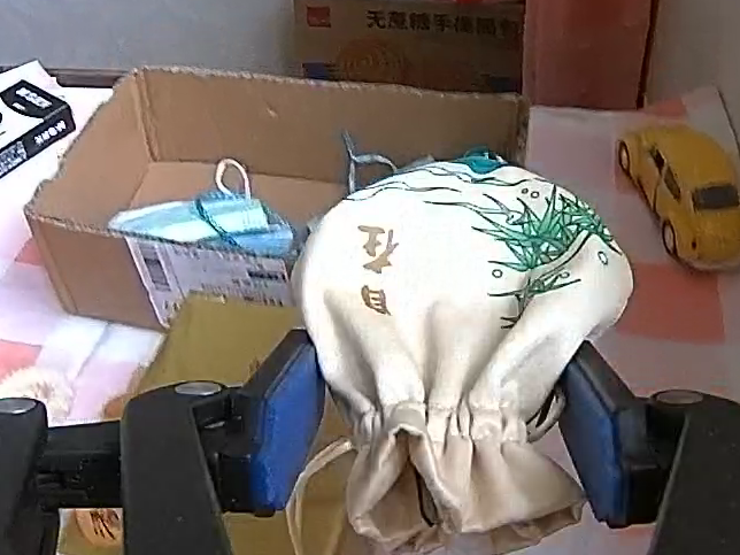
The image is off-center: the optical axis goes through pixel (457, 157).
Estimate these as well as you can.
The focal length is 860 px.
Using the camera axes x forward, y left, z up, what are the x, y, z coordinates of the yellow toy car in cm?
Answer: (44.6, -12.9, -0.9)
